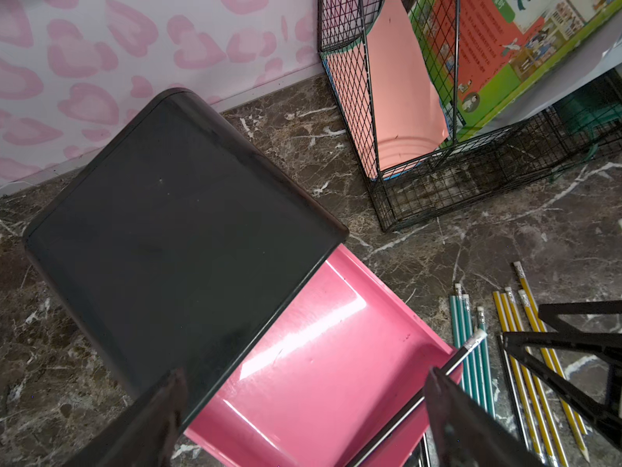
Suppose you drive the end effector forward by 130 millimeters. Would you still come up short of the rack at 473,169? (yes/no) Yes
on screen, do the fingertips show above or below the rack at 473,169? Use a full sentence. In the photo, the fingertips are below the rack at 473,169.
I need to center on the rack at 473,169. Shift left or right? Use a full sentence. To bring the tool in line with the rack at 473,169, nudge it right.
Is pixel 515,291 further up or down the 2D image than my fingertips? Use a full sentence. Pixel 515,291 is further up in the 2D image.
